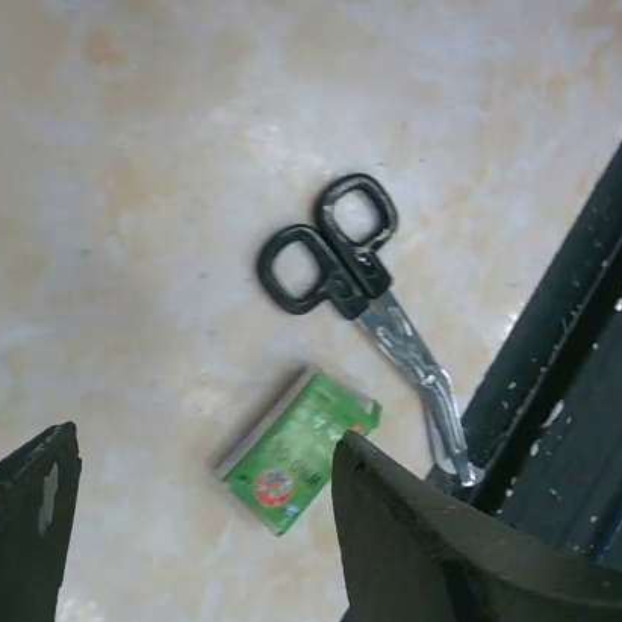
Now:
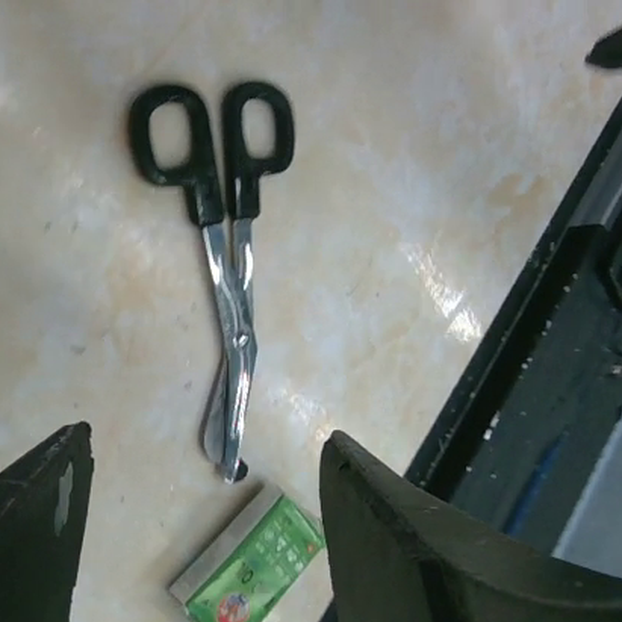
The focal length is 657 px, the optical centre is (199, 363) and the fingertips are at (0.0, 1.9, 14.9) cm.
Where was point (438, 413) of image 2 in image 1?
[539, 283]
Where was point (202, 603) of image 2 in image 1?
[238, 479]
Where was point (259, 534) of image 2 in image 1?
[293, 413]
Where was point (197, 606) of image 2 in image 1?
[234, 481]
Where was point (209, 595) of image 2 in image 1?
[246, 471]
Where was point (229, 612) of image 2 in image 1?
[268, 488]
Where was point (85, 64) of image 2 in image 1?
out of view
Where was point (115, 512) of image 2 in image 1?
[150, 397]
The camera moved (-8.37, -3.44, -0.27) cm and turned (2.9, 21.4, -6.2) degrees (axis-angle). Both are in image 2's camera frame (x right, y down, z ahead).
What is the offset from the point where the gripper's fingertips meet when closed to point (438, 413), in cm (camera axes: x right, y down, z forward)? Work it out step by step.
In image 1: (539, 283)
Lens distortion: small
With the camera's turn undone = (539, 283) rotated by (-2.9, -21.4, 6.2) degrees = (271, 344)
Disparity in x = 271 - 438 = -167 px
Pixels from centre = 271 - 199 = 72 px
Depth = (focal length * move right - pixels from centre * move ahead) / disparity = (657 * (-8.37) - 72 * (-0.27)) / (-167) = (-5499.09 - (-19.44)) / (-167) = -5479.65 / (-167) = 32.8 cm
Right of the camera = (x - centre x) * depth / focal length = (438 - 199) * 32.8 / 657 = 11.9 cm
Down from the camera = (y - centre y) * depth / focal length = (413 - 363) * 32.8 / 657 = 2.5 cm
From the fingertips = (right, down, depth) - fingertips = (11.9, 2.5, 32.8) - (0.0, 1.9, 14.9) = (11.9, 0.6, 17.9) cm
Between the fingers? no
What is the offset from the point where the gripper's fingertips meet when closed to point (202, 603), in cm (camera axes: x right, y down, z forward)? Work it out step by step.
In image 1: (238, 479)
Lens distortion: small
With the camera's turn undone = (238, 479) rotated by (-2.9, -21.4, 6.2) degrees = (-31, 511)
Disparity in x = -31 - 202 = -233 px
Pixels from centre = -31 - 199 = -230 px
Depth = (focal length * move right - pixels from centre * move ahead) / disparity = (657 * (-8.37) - (-230) * (-0.27)) / (-233) = (-5499.09 - 62.1) / (-233) = -5561.19 / (-233) = 23.9 cm
Right of the camera = (x - centre x) * depth / focal length = (202 - 199) * 23.9 / 657 = 0.1 cm
Down from the camera = (y - centre y) * depth / focal length = (603 - 363) * 23.9 / 657 = 8.7 cm
From the fingertips = (right, down, depth) - fingertips = (0.1, 8.7, 23.9) - (0.0, 1.9, 14.9) = (0.1, 6.8, 9.0) cm
Between the fingers? no
